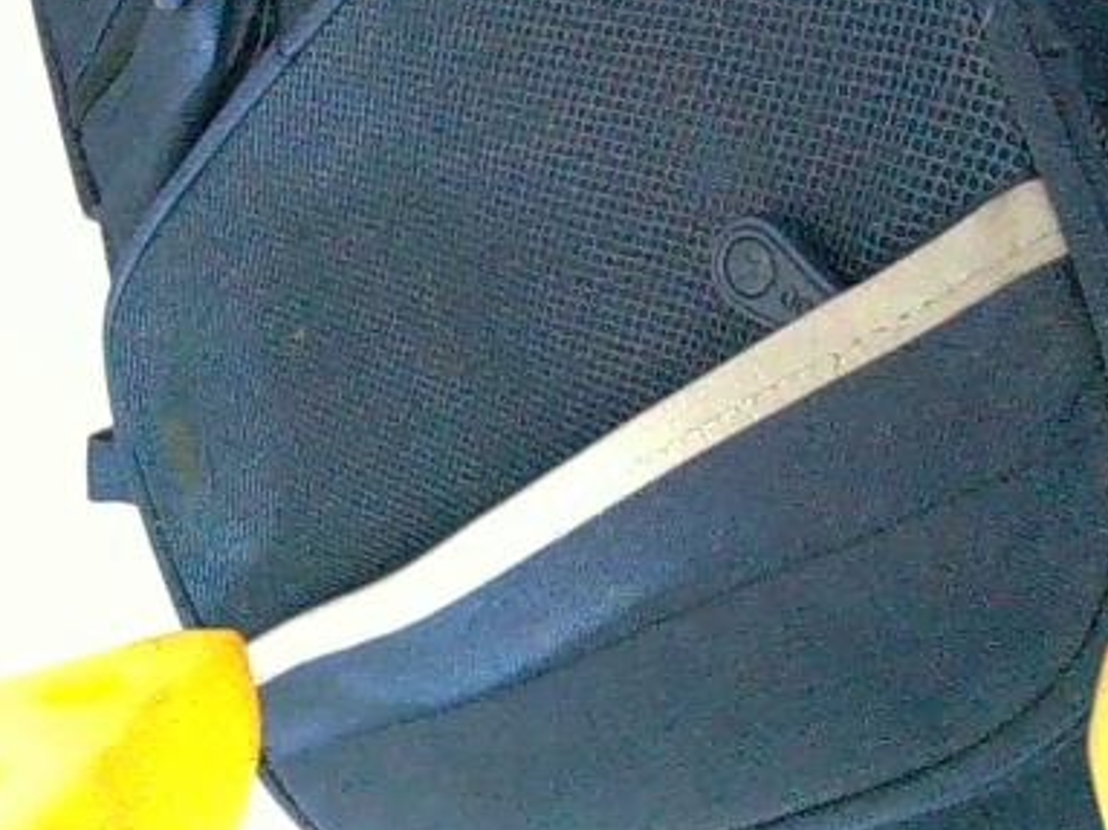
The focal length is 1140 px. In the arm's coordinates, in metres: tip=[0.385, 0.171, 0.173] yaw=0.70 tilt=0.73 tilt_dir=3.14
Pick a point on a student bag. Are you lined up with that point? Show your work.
Student bag: pixel (666, 255)
Where the gripper would land, going straight down: (926, 550)
Offset right in the picture: about -0.041 m
Offset up in the picture: about 0.036 m
Picture right, in the arm's axes = (cos(yaw), sin(yaw)) = (cos(0.70), sin(0.70)) = (0.765, 0.644)
Picture up, in the arm's axes = (-sin(yaw), cos(yaw)) = (-0.644, 0.765)
Move = offset right * picture right + offset up * picture up = -0.041 * (0.765, 0.644) + 0.036 * (-0.644, 0.765) = (-0.055, 0.001) m
Target = tip + move = (0.385, 0.171) + (-0.055, 0.001) = (0.330, 0.172) m
Length of the move = sqrt((-0.055)^2 + 0.001^2) = 0.055 m
Lined up (within 0.02 m)? 0.055 >= 0.02, so no
